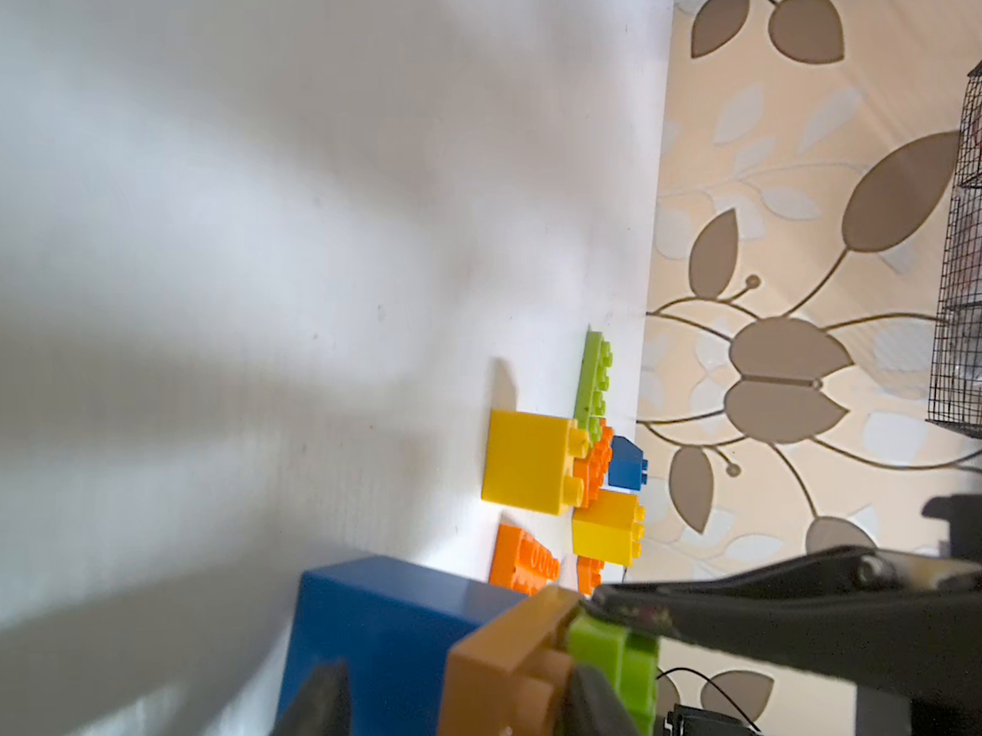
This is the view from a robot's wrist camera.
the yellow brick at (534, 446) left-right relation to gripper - right
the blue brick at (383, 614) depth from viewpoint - 0.104 m
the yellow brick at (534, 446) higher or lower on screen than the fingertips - higher
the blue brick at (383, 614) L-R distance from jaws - left by 0.014 m
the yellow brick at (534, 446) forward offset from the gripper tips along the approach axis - 0.103 m
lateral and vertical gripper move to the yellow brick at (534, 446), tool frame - right by 0.027 m and down by 0.021 m
